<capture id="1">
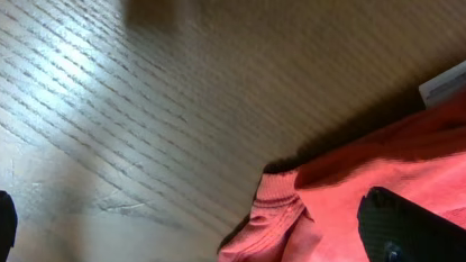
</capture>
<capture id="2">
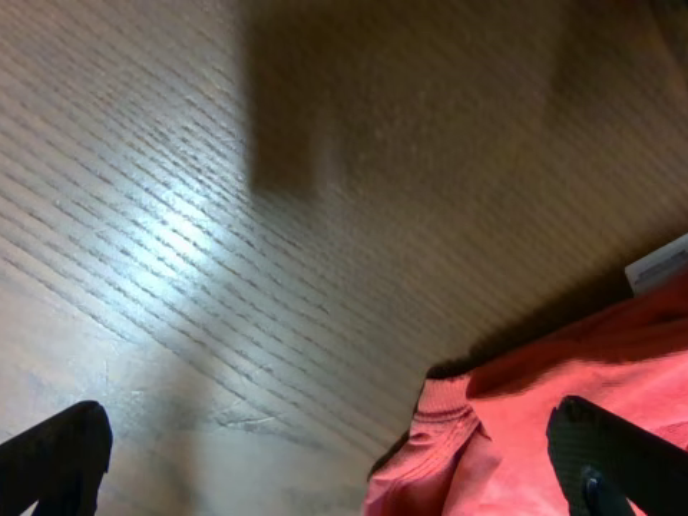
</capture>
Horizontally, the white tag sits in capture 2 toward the right.
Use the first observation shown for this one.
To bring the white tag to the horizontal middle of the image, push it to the left.
